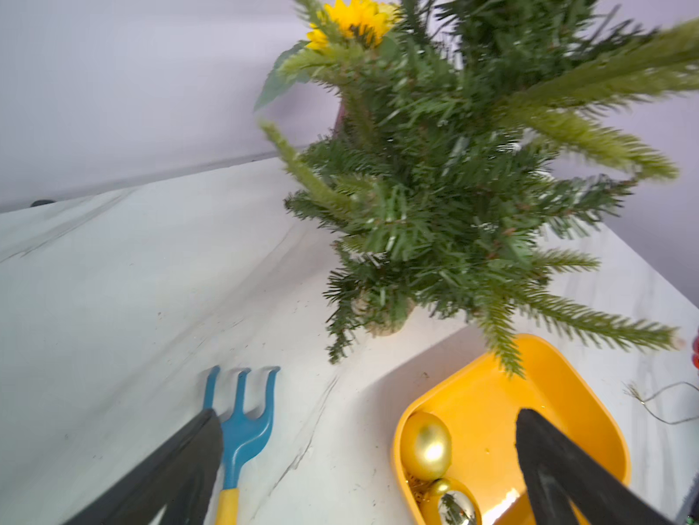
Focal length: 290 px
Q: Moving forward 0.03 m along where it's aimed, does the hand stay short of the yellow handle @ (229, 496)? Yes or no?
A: yes
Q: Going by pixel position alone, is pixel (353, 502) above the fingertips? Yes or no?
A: no
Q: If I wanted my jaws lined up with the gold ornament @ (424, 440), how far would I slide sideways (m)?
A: right 0.052 m
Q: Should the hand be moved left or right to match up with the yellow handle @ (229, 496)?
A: left
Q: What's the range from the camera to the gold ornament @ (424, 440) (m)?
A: around 0.296 m
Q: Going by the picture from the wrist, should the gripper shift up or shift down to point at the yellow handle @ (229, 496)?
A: down
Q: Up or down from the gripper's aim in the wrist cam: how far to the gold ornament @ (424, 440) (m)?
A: down 0.198 m
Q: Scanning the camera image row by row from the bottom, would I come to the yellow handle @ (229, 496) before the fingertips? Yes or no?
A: yes
